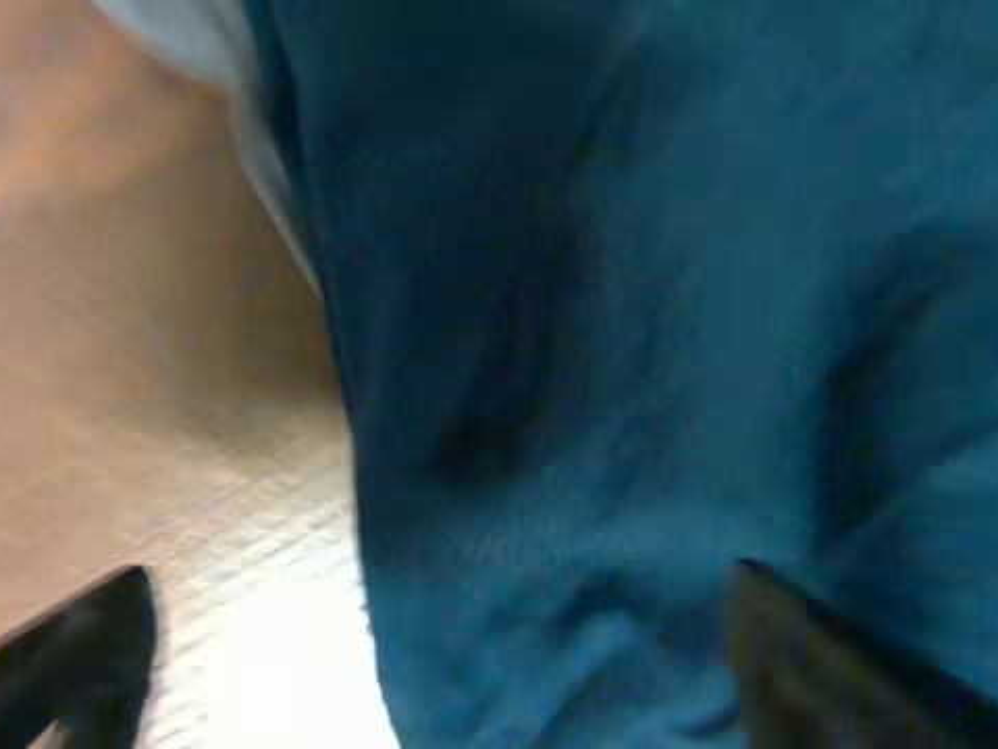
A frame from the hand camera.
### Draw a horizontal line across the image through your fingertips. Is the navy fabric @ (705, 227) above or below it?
above

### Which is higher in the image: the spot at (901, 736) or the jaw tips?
the jaw tips

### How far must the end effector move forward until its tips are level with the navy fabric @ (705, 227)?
7.9cm

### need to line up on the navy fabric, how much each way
right: 6.0cm; up: 3.8cm

